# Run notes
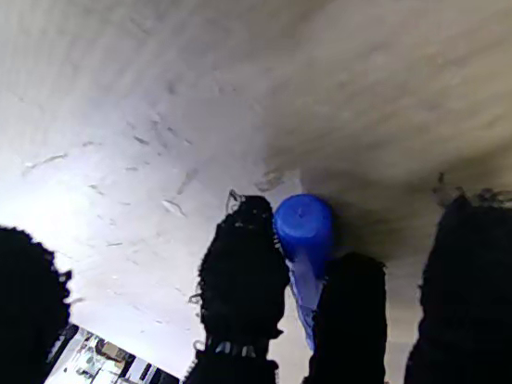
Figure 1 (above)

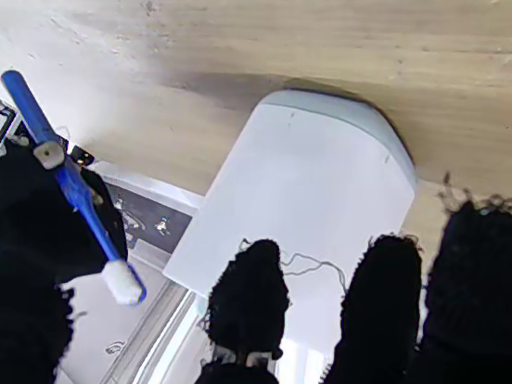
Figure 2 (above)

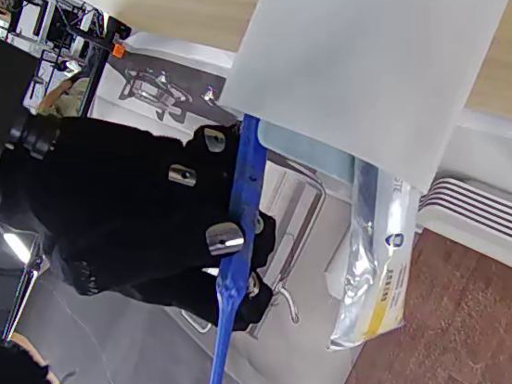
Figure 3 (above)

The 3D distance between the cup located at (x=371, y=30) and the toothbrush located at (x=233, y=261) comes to 12 centimetres.
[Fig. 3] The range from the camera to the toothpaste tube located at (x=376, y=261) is 23 centimetres.
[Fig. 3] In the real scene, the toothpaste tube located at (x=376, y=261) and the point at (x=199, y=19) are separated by 53 centimetres, point to point.
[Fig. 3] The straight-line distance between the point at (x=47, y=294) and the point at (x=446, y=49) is 107 centimetres.
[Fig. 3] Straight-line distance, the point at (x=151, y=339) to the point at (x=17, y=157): 63 centimetres.
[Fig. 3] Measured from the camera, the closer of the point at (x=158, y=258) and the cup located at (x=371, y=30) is the cup located at (x=371, y=30).
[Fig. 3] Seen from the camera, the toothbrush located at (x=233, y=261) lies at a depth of 24 centimetres.
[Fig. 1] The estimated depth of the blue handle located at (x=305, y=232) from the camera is 11 centimetres.
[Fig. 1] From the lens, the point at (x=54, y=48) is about 12 centimetres away.
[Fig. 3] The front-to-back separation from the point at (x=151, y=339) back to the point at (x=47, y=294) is 29 centimetres.
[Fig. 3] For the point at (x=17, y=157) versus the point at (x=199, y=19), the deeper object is the point at (x=199, y=19).
